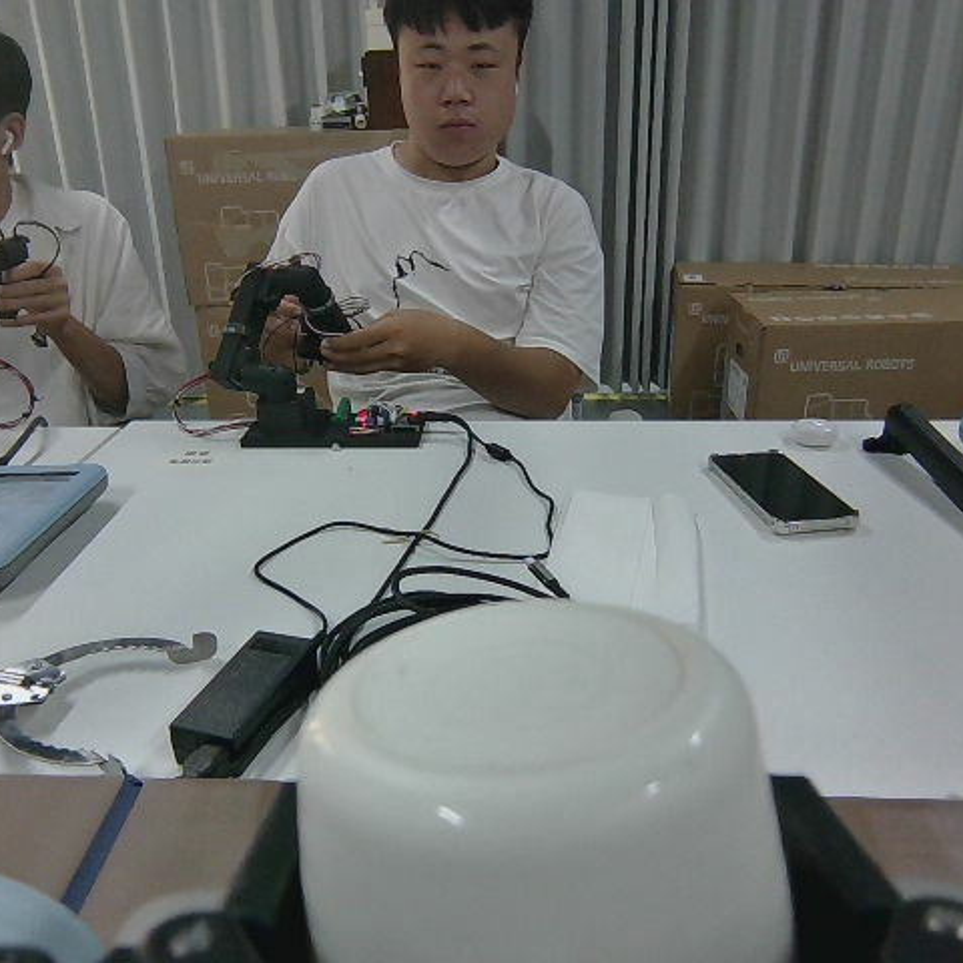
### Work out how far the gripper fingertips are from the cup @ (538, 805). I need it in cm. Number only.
5.7

